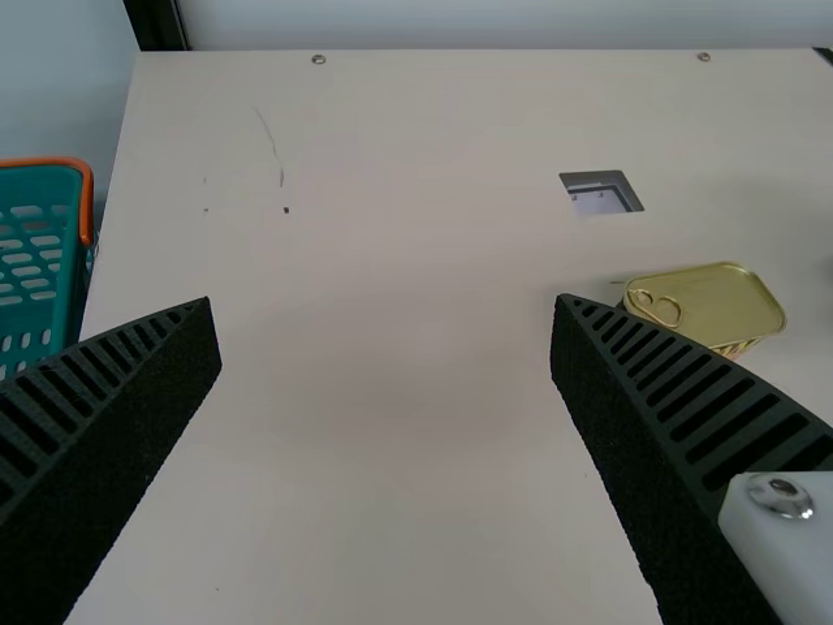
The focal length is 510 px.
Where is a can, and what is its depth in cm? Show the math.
Position in the image: (719, 305)
Edges: (655, 275), (778, 332)
Apparent size = √((778 - 655)² + (332 - 275)²) = 136 px
True size ≈ 7.8 cm
Distance from the camera = focal length × true size / apparent size = 510 × 7.8 / 136 = 29.2 cm
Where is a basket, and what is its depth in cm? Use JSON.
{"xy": [44, 192], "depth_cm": 45.3}
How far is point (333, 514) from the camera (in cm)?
26.8
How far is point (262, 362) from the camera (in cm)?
31.2
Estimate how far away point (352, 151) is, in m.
0.428
